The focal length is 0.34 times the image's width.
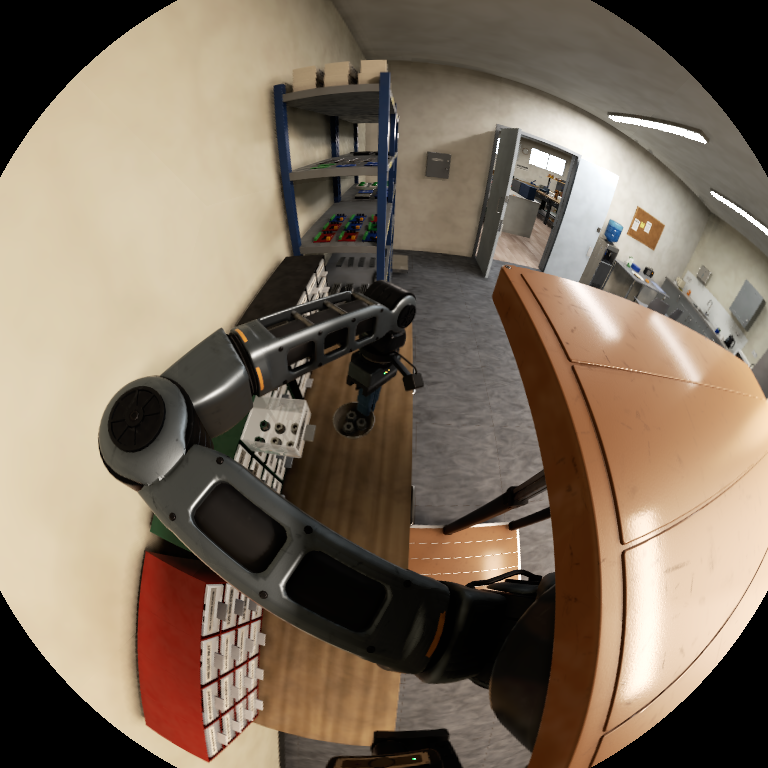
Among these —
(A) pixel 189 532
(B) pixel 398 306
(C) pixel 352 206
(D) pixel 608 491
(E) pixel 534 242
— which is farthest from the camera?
(E) pixel 534 242

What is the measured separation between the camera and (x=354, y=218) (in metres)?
1.27

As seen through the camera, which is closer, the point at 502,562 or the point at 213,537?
the point at 213,537

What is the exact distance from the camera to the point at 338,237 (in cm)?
108.7

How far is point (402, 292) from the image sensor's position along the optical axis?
36.5 cm

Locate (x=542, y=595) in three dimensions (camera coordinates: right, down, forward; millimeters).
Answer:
(108, 144, 114)

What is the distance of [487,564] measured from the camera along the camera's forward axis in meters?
1.15

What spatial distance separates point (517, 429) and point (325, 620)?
6.695 ft

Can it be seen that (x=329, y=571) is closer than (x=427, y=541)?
Yes

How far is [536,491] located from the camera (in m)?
0.52

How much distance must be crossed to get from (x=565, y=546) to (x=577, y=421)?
0.05 meters

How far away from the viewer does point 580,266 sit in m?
3.02

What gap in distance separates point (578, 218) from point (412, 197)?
2491mm

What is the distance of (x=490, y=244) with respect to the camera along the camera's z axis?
9.560ft

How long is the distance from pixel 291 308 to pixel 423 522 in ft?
4.99

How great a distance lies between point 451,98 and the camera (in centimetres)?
174.2

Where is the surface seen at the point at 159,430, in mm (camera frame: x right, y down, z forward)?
(-165, 34, 142)

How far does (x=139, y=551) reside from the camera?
0.958 ft

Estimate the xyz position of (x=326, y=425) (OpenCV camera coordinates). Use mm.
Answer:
(-188, 136, 839)

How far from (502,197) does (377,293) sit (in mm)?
3203

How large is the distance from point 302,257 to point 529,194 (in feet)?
18.65

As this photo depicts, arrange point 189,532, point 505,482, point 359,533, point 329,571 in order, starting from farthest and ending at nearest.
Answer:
point 505,482, point 359,533, point 329,571, point 189,532

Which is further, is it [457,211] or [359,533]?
[457,211]
